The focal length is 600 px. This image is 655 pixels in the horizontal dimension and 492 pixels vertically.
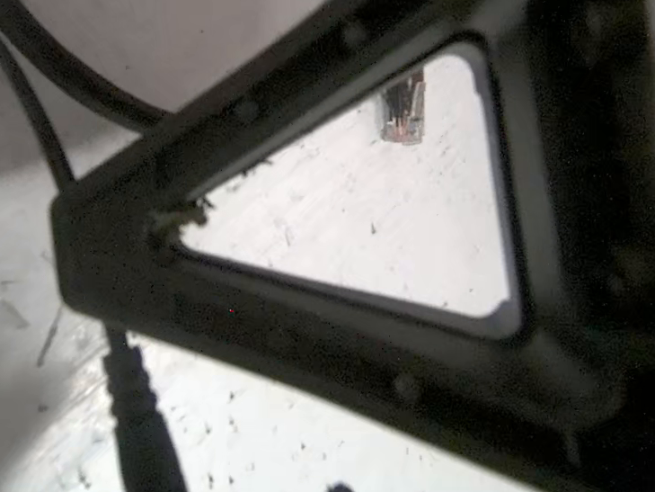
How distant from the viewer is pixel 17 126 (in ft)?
0.337

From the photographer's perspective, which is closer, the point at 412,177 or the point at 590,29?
the point at 590,29

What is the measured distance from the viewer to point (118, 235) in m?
0.077

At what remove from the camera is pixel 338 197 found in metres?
0.173

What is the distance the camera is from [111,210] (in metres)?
0.077

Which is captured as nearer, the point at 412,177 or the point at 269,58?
the point at 269,58

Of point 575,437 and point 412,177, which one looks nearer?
point 575,437

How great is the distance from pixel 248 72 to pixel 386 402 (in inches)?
1.50

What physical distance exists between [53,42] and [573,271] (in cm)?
8.8

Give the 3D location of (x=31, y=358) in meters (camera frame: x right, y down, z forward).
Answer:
(-0.056, 0.019, 0.109)

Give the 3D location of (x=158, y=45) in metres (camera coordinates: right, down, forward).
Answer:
(-0.037, -0.041, 0.124)

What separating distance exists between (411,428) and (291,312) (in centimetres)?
1.7

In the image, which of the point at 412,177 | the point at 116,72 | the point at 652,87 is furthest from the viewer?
the point at 412,177

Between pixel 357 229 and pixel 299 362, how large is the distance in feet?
0.354

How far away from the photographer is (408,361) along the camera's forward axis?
0.229 feet

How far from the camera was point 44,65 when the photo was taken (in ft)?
0.325

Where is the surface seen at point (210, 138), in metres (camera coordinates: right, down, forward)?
(-0.015, -0.013, 0.073)

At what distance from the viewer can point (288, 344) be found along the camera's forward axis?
7.4cm

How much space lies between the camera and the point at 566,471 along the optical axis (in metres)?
0.064

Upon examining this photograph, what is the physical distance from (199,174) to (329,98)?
0.061ft

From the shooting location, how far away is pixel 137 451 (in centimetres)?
8.9

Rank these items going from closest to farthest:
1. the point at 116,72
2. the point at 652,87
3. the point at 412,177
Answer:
the point at 652,87, the point at 116,72, the point at 412,177

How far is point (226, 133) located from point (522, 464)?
4.5 cm
